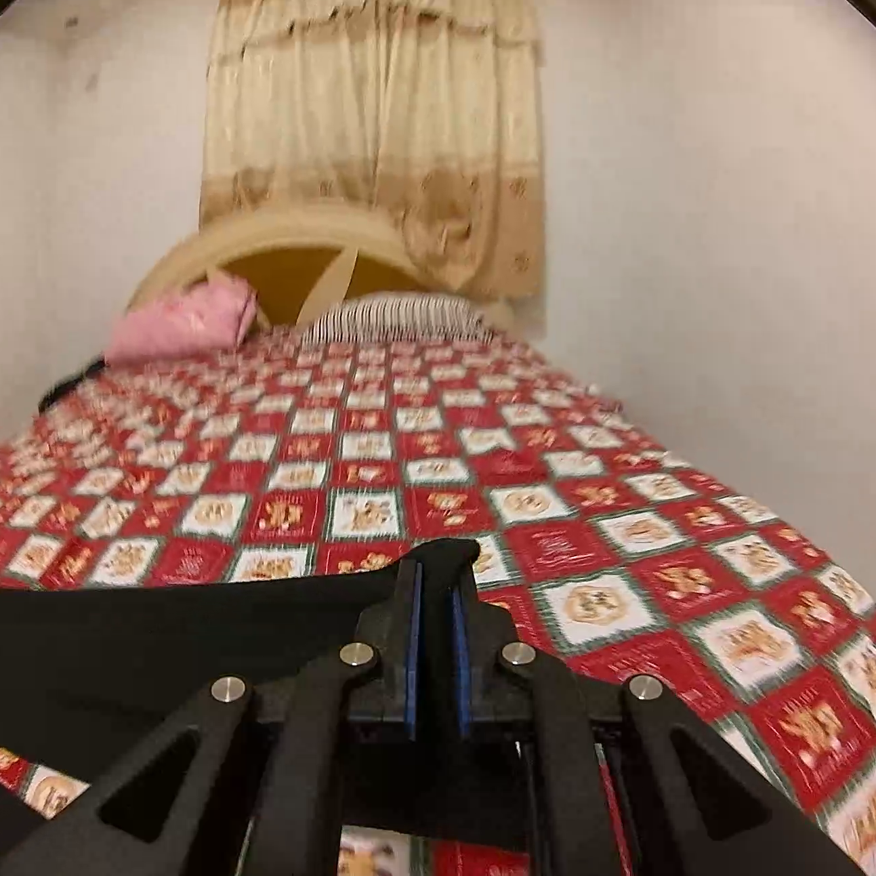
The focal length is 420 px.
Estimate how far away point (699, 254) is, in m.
1.140
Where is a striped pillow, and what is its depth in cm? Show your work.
Position in the image: (382, 314)
Opposite edges: (318, 318), (482, 314)
Apparent size = √((482 − 318)² + (318 − 314)²) = 164 px
Physical size ≈ 57.7 cm
Depth = focal length × physical size / apparent size = 420 × 57.7 / 164 = 147.8 cm
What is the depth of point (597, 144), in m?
1.358
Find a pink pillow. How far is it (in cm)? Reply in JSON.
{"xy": [213, 318], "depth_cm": 123.7}
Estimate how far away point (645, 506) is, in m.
0.447
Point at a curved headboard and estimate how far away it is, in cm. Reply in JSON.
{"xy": [307, 256], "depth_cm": 146.8}
